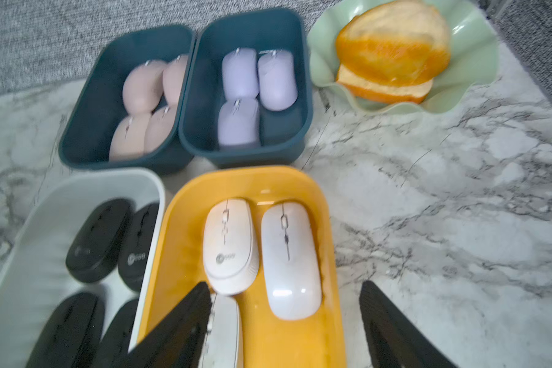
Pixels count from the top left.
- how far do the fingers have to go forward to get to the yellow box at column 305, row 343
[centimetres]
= 5.4
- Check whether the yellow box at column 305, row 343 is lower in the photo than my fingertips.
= yes
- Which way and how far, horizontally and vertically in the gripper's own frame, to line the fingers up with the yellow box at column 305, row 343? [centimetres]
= right 1.7, then down 14.1
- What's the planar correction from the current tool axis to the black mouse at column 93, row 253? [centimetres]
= left 22.6, then down 9.1
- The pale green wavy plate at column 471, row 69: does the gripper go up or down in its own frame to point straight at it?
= up
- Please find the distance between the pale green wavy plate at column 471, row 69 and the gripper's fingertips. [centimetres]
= 32.3
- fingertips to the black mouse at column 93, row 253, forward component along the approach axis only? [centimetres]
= 11.3
